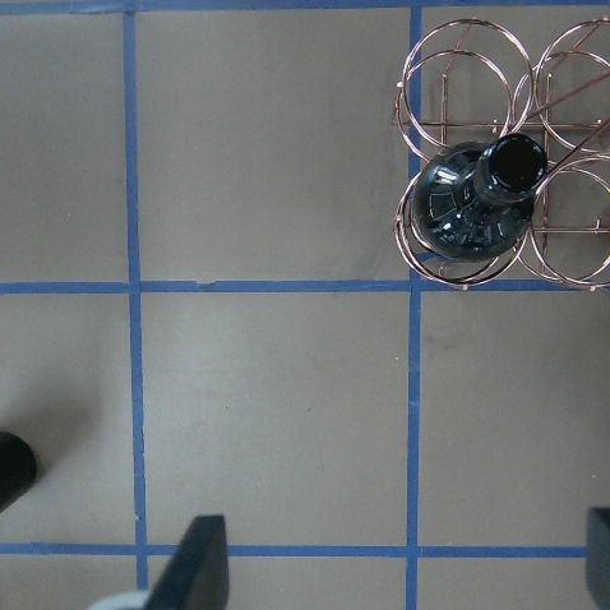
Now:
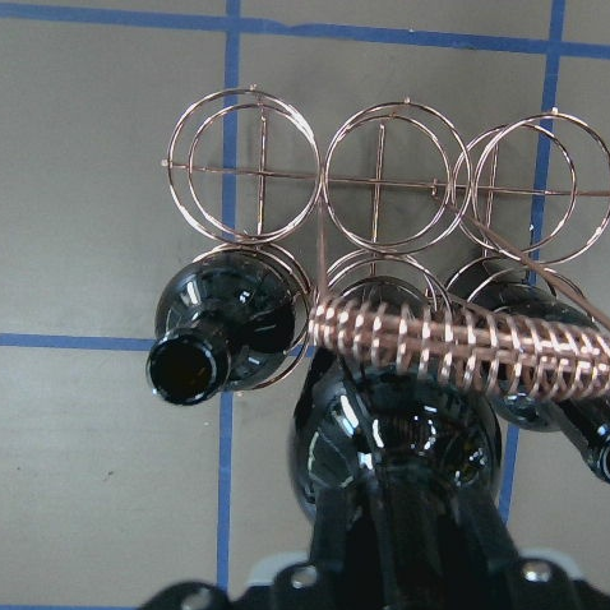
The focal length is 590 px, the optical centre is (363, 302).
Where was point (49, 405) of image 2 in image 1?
[255, 346]
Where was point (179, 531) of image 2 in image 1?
[370, 466]
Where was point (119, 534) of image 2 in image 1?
[315, 470]
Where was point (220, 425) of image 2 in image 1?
[409, 360]
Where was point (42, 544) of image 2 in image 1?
[245, 481]
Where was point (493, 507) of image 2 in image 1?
on the gripper
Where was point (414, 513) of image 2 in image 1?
moved
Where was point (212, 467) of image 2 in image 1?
[401, 401]
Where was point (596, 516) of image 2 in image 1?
out of view
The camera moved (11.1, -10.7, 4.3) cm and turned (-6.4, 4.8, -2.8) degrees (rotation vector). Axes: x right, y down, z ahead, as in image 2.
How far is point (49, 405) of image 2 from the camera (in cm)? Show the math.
Same point in image 1: (255, 346)
Lens distortion: small
With the camera's turn undone = (255, 346) rotated by (6.4, -4.8, 2.8) degrees = (203, 274)
Disparity in x = 203 - 49 = 154 px
Pixels from centre = 203 - 363 = -160 px
Depth = (focal length * move right - pixels from centre * move ahead) / disparity = (590 * 11.1 - (-160) * 4.3) / 154 = (6549 - (-688)) / 154 = 7237 / 154 = 47.0 cm
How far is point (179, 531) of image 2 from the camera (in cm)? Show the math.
Same point in image 1: (370, 466)
Lens distortion: small
With the camera's turn undone = (370, 466) rotated by (6.4, -4.8, 2.8) degrees = (315, 396)
Disparity in x = 315 - 179 = 136 px
Pixels from centre = 315 - 363 = -48 px
Depth = (focal length * move right - pixels from centre * move ahead) / disparity = (590 * 11.1 - (-48) * 4.3) / 136 = (6549 - (-206.4)) / 136 = 6755.4 / 136 = 49.7 cm
